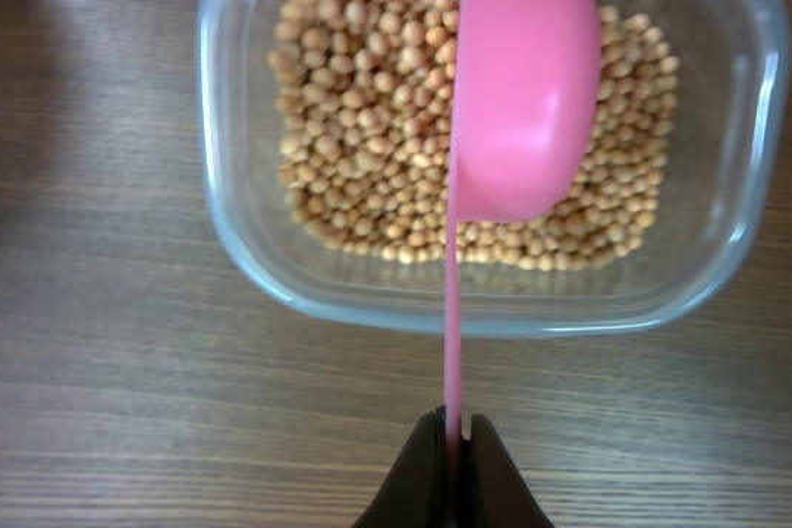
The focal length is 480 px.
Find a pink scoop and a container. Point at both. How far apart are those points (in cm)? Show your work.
Pink scoop: at (527, 85), depth ≈ 9.9 cm
Container: at (726, 34), depth ≈ 13.6 cm
Gap in the image plane ≈ 7.0 cm
Depth gap = 13.6 - 9.9 = 3.7 cm
Total distance = √(gap in the image plane² + depth gap²) = √(7.0² + 3.7²) = 7.9 cm
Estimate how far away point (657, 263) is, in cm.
16.1
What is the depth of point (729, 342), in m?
0.232
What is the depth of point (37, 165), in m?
0.196
